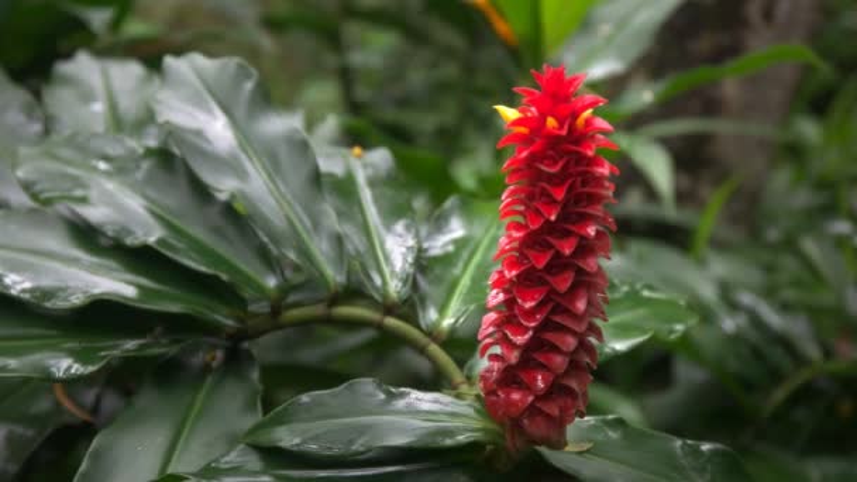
The green leaf at (x=148, y=206) is approximately six centimetres in width.
